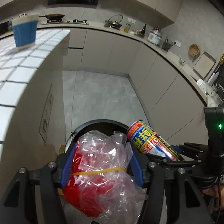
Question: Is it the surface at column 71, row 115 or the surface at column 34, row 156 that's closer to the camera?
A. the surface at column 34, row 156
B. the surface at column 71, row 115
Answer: A

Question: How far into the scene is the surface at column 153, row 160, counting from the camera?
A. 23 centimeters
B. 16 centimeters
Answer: B

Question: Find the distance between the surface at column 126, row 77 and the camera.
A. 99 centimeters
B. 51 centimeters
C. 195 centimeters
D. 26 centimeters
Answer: C

